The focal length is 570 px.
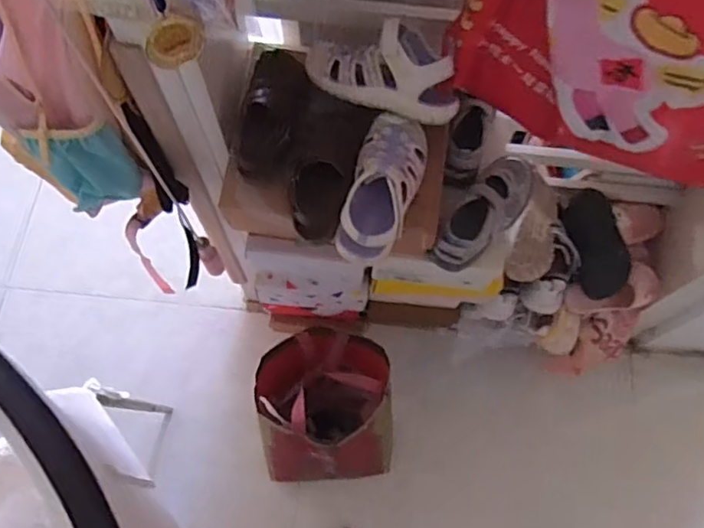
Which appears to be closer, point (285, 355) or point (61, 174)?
point (61, 174)

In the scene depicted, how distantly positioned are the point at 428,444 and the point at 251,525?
454mm

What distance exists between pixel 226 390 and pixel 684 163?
1.097 metres

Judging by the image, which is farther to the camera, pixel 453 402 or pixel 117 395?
pixel 453 402

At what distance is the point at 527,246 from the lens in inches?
40.46

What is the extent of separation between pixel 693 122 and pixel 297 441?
0.793 m

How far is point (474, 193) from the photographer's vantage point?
83.4 centimetres

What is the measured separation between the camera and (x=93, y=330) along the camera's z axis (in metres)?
1.437

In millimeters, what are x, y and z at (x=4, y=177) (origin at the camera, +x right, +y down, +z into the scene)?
(-926, -229, 1567)

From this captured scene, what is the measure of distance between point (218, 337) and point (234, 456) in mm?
290

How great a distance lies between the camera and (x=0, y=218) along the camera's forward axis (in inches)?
60.76

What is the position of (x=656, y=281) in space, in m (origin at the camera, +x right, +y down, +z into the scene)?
(0.642, 0.038, 1.190)

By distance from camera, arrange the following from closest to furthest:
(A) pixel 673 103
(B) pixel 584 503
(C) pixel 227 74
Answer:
(A) pixel 673 103 → (C) pixel 227 74 → (B) pixel 584 503

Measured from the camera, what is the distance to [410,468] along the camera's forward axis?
1368 mm

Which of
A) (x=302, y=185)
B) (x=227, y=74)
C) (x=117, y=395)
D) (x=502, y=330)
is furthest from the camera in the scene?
(x=502, y=330)

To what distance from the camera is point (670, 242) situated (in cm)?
117.1

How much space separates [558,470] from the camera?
4.549ft

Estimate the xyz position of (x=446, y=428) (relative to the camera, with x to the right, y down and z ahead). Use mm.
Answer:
(233, 405, 1386)

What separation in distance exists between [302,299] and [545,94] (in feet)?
1.897

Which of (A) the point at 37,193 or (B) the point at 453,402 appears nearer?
(B) the point at 453,402

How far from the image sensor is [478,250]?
819 millimetres

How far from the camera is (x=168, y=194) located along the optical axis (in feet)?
2.735

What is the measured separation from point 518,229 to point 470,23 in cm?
40.6
